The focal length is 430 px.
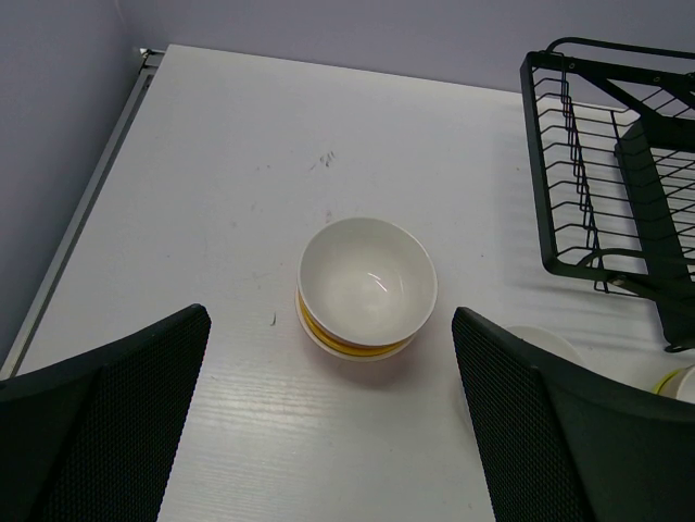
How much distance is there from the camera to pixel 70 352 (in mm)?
397

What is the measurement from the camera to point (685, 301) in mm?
367

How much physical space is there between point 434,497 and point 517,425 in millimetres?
320

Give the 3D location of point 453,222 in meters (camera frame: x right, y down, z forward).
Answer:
(0.125, -0.048, 0.495)

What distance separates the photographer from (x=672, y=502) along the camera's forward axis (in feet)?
0.175

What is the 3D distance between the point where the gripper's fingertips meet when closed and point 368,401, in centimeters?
27.1

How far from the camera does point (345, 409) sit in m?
0.391

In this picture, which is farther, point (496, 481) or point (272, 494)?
point (272, 494)

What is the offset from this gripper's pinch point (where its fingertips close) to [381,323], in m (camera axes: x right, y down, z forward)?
(0.038, 0.035, 0.230)

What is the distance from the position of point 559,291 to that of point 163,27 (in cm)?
61.3

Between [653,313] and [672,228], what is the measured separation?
0.094 m

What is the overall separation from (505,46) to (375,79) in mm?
176

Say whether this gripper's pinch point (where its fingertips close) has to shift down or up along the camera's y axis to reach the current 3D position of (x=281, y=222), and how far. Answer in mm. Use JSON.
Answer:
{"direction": "up", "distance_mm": 64}

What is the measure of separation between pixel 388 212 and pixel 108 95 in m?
0.400

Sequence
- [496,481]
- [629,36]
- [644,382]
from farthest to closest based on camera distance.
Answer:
[629,36]
[644,382]
[496,481]

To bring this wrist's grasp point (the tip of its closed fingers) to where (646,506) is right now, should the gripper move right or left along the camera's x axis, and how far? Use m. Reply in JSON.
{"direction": "right", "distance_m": 0.047}

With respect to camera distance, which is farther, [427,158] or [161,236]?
[427,158]

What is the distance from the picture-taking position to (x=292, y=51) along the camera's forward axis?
23.25 inches

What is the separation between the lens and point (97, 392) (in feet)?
0.275

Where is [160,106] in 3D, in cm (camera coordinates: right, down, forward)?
(-24.0, -20.4, 54.7)

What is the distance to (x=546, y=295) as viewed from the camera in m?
0.461

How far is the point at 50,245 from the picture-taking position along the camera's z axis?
1.537 feet

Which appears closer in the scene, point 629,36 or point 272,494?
point 272,494

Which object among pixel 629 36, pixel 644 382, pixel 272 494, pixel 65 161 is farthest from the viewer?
pixel 629 36

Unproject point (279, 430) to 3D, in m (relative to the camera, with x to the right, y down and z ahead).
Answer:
(-0.059, 0.148, 0.378)

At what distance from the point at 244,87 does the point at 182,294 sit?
0.304m

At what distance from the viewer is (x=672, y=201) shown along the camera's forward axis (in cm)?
52.0
